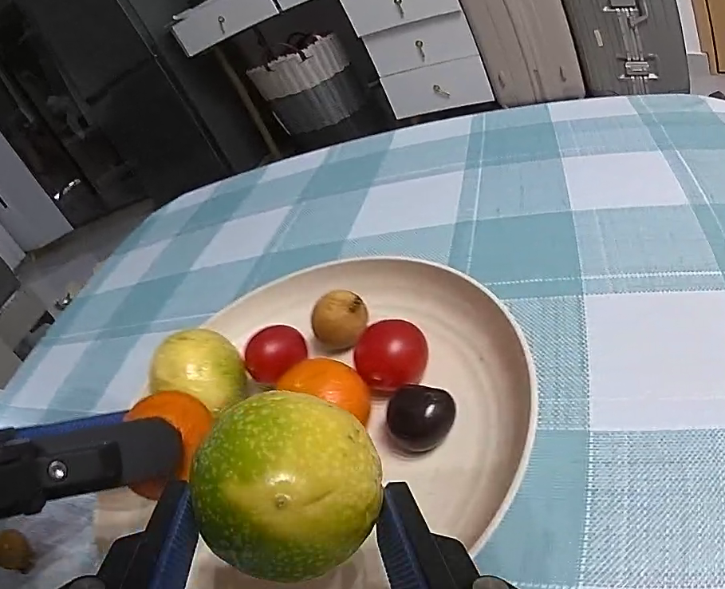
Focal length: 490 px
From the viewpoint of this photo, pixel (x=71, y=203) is 2798 mm away.
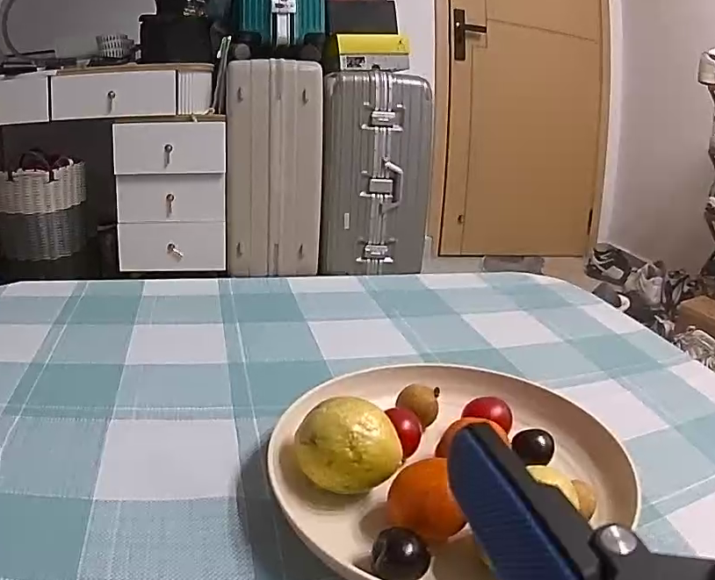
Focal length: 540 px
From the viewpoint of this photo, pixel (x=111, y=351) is 445 mm away.
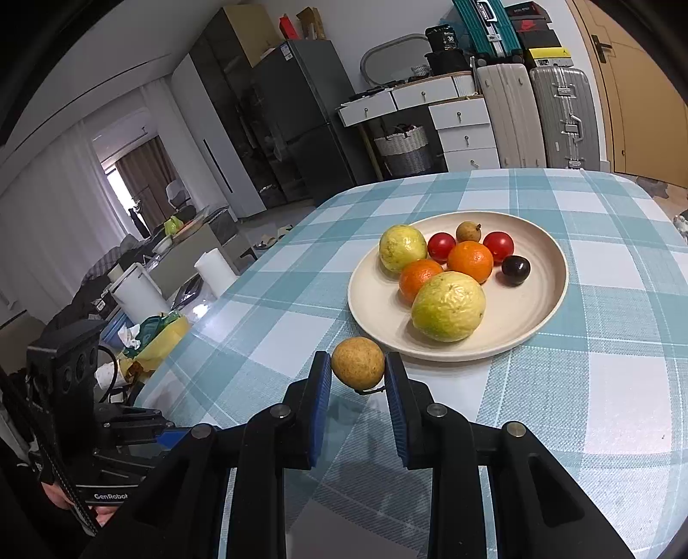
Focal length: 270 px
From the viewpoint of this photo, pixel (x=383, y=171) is 2067 mm away.
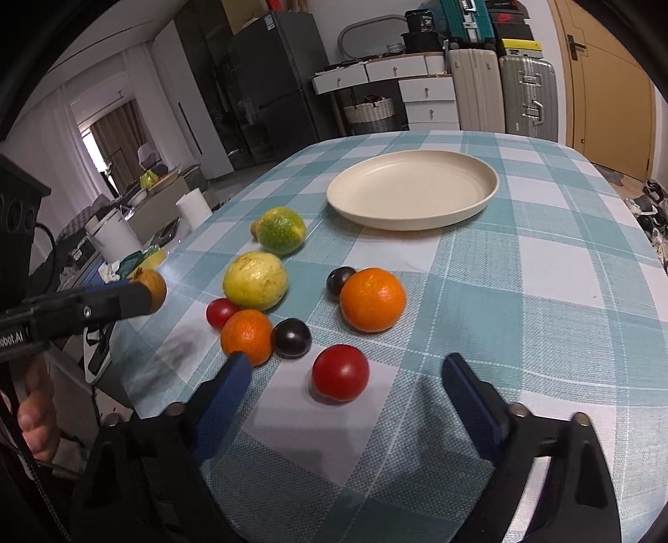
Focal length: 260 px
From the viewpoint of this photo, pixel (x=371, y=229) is 275 mm away.
